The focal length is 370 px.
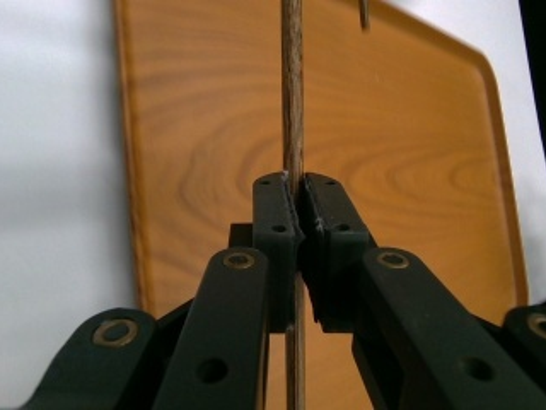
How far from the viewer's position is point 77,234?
12.6 cm

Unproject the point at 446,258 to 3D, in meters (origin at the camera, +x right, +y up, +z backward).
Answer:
(0.135, -0.042, -0.288)

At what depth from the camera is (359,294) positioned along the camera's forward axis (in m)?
0.077

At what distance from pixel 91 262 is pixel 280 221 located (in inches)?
3.18

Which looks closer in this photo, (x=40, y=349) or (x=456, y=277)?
(x=40, y=349)

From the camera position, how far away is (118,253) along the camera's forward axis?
13.4cm

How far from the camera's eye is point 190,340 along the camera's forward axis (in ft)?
0.176

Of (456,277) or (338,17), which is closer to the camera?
(338,17)

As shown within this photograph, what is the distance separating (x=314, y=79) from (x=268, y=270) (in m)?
0.164

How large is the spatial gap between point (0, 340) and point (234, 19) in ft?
0.527

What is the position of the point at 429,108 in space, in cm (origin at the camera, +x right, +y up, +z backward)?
(12.5, 7.7, -29.7)

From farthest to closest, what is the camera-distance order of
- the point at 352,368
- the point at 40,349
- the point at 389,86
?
the point at 389,86, the point at 352,368, the point at 40,349

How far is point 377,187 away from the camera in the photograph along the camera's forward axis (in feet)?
0.784

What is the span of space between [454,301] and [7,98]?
137 millimetres

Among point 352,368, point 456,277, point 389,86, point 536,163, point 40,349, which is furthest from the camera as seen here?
point 536,163

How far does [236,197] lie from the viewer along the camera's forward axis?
16.8 cm

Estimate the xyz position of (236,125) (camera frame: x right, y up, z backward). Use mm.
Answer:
(-17, 37, -173)

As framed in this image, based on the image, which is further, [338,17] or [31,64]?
[338,17]

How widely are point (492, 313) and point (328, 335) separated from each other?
21.9 cm

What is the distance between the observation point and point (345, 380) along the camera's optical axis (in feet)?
0.655

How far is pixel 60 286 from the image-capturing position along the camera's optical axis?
0.395 ft

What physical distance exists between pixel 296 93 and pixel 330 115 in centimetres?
12.2

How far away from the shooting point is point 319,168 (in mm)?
205
